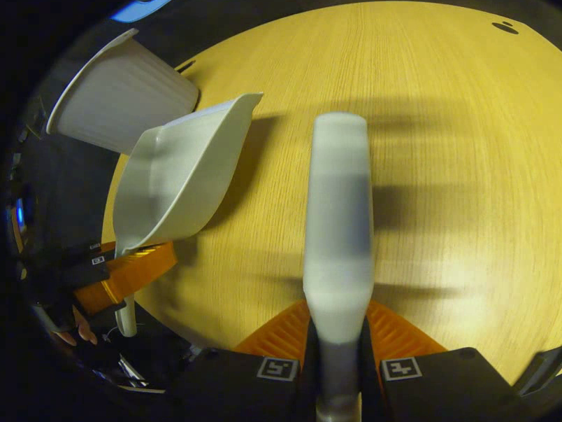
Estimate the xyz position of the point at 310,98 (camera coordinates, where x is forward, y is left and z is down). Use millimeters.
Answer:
(164, -20, -107)

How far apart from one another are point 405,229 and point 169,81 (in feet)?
0.958

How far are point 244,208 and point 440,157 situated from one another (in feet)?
0.472

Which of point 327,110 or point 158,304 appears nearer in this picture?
point 327,110

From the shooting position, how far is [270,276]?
14.9cm

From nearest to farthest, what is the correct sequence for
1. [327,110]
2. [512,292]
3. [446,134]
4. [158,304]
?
[512,292]
[446,134]
[327,110]
[158,304]

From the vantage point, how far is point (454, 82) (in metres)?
0.106

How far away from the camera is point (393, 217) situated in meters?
0.117

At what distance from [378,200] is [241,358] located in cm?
11.9

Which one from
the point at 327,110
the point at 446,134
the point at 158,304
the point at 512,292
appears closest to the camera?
the point at 512,292

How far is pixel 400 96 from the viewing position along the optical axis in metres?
0.127

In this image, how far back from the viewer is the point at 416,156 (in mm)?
116

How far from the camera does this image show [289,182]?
0.156 metres

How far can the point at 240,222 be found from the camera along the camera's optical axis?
0.170 metres

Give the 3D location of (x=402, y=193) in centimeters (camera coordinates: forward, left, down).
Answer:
(11.7, -7.1, -1.2)

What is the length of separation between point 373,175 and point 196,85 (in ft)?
1.035

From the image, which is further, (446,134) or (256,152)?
(256,152)

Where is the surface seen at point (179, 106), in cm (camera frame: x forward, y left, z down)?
(22.1, 12.9, -13.8)

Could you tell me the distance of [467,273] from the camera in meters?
0.088

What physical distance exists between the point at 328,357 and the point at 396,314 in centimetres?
4.6

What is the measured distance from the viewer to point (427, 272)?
101mm

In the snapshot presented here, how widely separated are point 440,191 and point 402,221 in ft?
0.103
